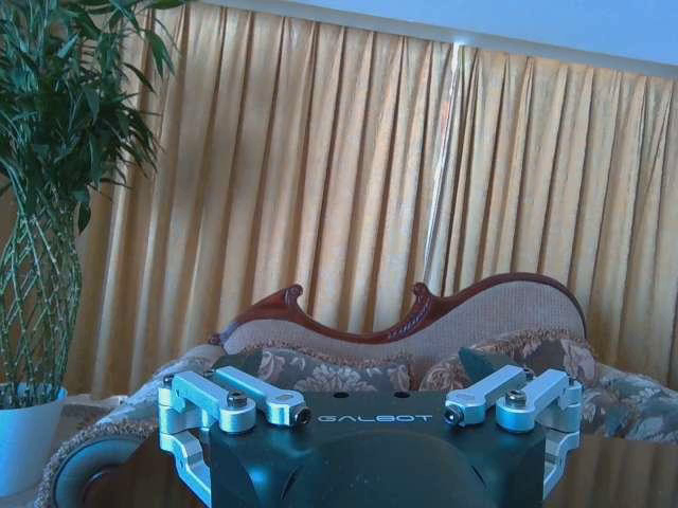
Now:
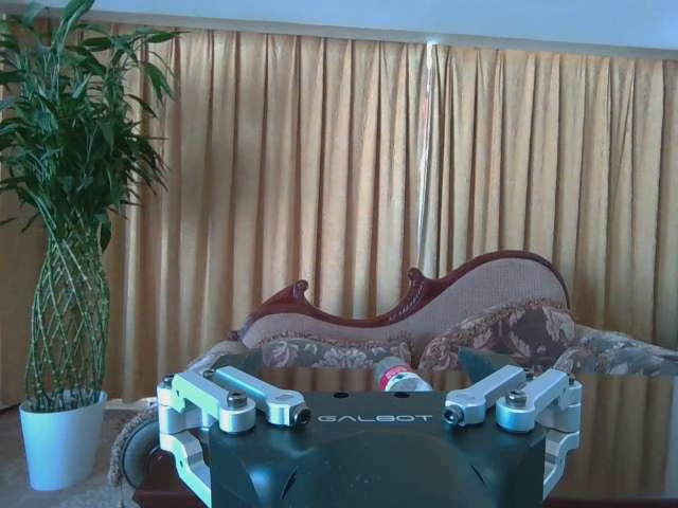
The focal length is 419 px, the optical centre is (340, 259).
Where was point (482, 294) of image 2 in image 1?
[493, 319]
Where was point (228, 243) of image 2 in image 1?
[221, 238]
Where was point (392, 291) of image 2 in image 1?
[394, 306]
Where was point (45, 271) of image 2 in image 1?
[9, 249]
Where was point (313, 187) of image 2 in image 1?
[317, 186]
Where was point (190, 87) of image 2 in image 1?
[196, 66]
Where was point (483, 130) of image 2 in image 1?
[505, 142]
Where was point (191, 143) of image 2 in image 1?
[191, 126]
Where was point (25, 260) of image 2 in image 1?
out of view
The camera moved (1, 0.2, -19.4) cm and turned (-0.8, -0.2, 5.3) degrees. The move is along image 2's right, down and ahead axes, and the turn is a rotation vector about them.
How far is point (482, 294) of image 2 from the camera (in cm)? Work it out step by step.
In image 1: (493, 319)
Lens distortion: small
With the camera's turn undone = (493, 319) rotated by (0.8, 0.2, -5.3) degrees = (499, 299)
Shift in x = 499 − 482 = 17 px
Pixels from centre = 499 − 340 = 159 px
Depth = (focal length × move right − pixels from centre × move ahead) / shift = (419 × 1 − 159 × (-19.4)) / 17 = (419 − (-3084.6)) / 17 = 3503.6 / 17 = 206.1 cm
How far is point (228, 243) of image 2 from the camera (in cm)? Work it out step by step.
In image 1: (221, 238)
Lens distortion: small
With the camera's turn undone = (221, 238) rotated by (0.8, 0.2, -5.3) degrees = (221, 243)
Shift in x = 221 − 228 = -7 px, too small to triangulate
Estimated depth ≈ 256.9 cm
